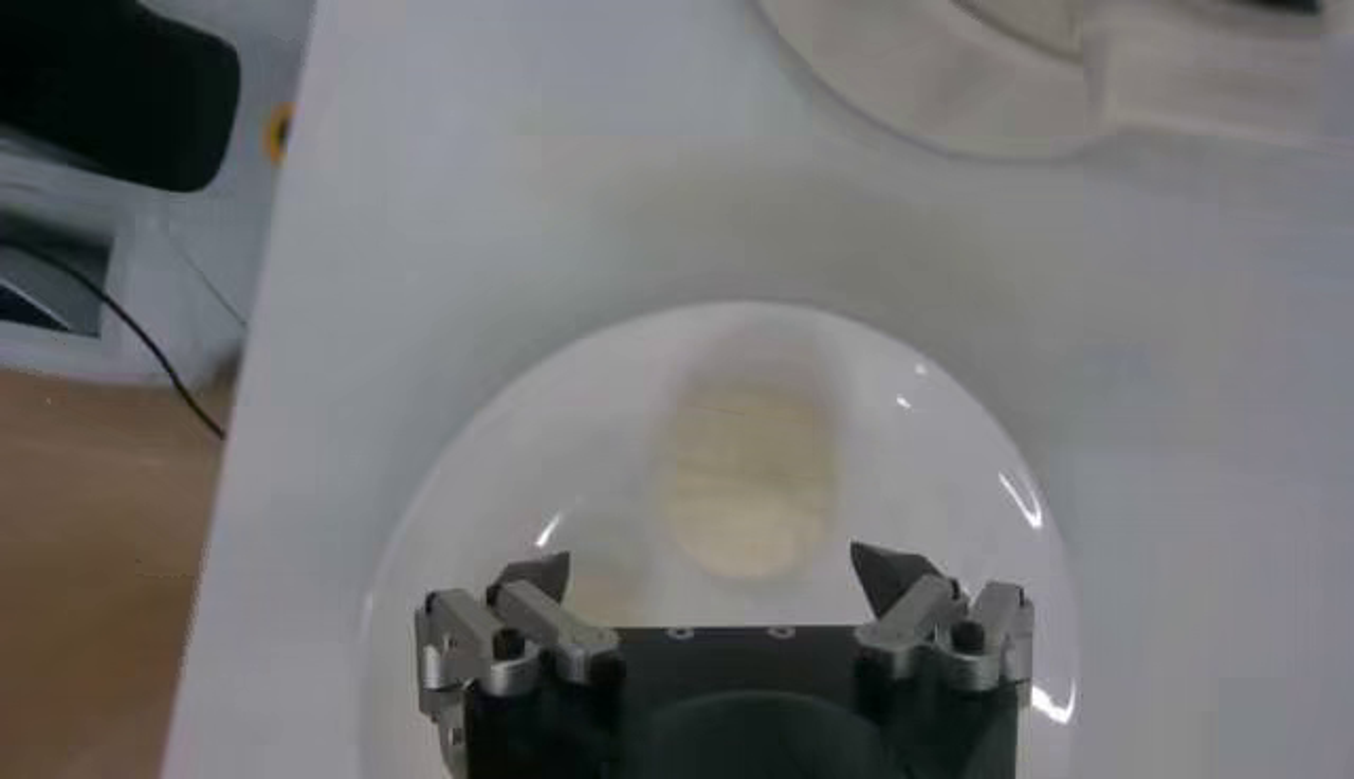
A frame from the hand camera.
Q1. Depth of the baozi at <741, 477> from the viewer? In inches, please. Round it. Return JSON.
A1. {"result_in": 12}

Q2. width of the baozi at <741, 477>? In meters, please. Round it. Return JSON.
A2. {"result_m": 0.08}

